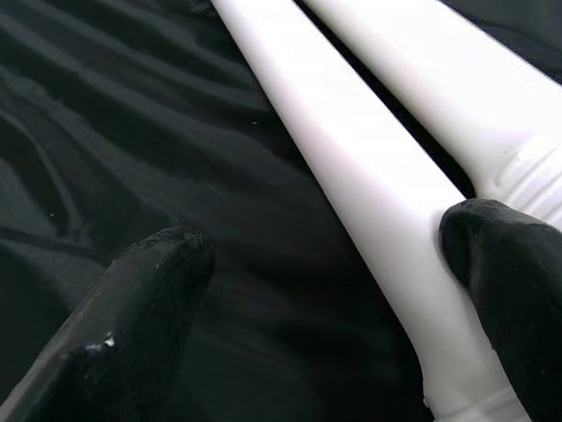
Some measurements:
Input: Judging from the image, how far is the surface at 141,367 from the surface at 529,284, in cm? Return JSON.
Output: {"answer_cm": 6.5}
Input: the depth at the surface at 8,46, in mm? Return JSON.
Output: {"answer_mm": 270}
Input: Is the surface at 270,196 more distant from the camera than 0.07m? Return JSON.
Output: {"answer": true}
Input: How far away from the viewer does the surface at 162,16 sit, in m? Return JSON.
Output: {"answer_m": 0.250}
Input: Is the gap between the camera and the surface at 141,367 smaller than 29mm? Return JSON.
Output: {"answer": false}
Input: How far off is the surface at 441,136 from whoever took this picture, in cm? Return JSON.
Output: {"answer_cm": 13.2}
